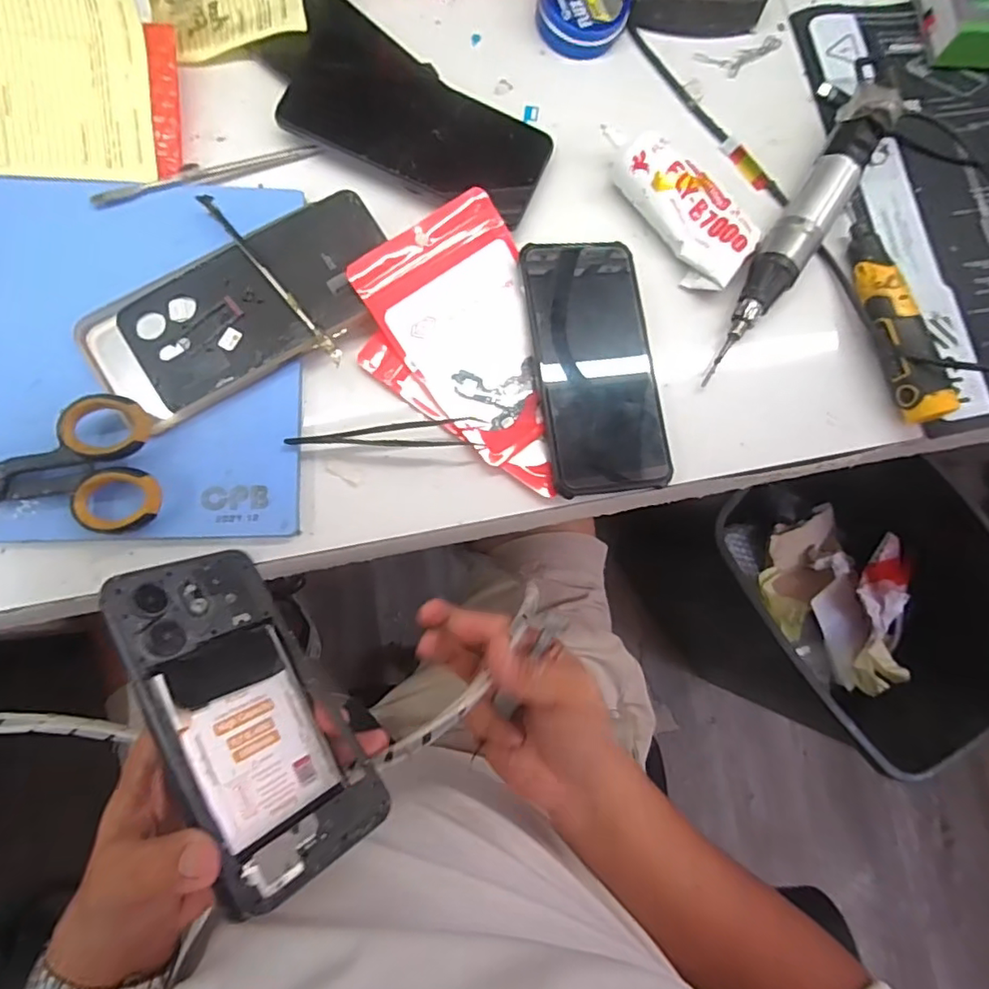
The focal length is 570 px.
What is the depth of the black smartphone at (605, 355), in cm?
36.1
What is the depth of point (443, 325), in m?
0.347
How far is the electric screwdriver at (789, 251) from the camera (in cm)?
37.7
